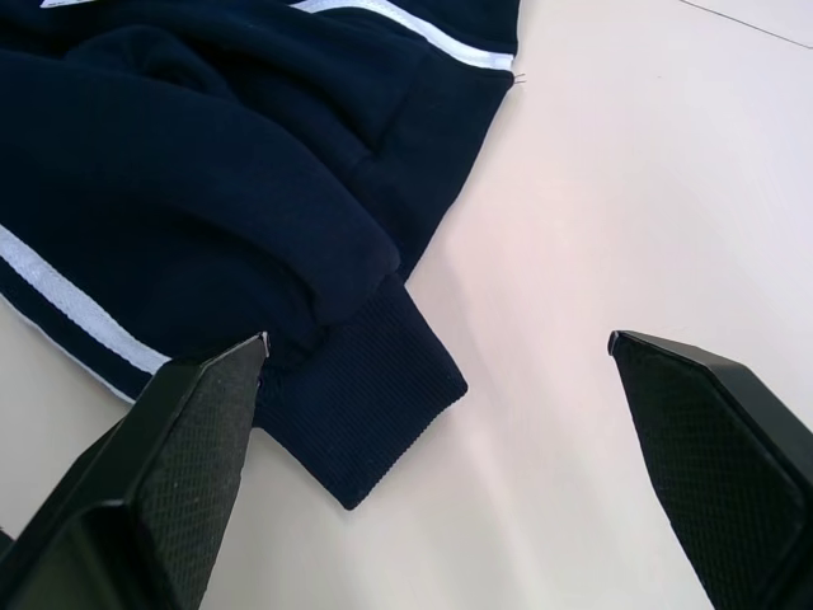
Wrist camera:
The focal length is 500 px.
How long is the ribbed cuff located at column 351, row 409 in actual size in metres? 0.054 meters
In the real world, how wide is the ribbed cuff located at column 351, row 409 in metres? 0.039 meters
